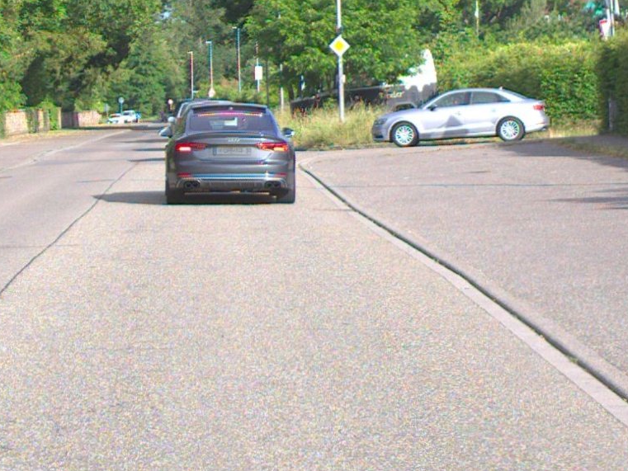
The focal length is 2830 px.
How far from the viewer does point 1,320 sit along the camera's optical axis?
62.7 feet

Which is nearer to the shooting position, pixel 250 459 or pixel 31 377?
pixel 250 459

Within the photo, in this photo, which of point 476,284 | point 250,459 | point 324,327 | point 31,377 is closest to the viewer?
point 250,459

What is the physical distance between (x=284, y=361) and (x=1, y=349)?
192 centimetres

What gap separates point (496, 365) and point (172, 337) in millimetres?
2550

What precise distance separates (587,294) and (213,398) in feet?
22.8

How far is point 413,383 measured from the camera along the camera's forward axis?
48.4 feet

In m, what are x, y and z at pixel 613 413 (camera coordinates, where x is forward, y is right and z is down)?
(13.61, 1.43, 0.84)

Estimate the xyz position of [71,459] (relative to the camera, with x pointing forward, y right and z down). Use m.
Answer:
(11.62, -1.00, 0.92)

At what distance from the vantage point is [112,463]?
37.7 feet

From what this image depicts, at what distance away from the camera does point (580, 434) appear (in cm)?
1278

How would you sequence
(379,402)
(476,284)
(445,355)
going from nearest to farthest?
(379,402) → (445,355) → (476,284)

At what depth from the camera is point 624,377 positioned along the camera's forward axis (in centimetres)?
1509

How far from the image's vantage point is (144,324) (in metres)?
18.6

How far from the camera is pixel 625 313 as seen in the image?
18.8m

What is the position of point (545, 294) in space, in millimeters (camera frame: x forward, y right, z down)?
(20639, 1678, 422)

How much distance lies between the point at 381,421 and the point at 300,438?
0.75m

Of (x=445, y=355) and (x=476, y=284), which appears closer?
(x=445, y=355)

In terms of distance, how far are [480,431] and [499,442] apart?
1.35ft

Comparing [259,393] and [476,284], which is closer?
[259,393]

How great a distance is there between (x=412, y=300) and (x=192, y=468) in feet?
29.9

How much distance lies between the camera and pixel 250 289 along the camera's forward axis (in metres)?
21.8

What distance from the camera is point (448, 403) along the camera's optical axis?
46.1 ft
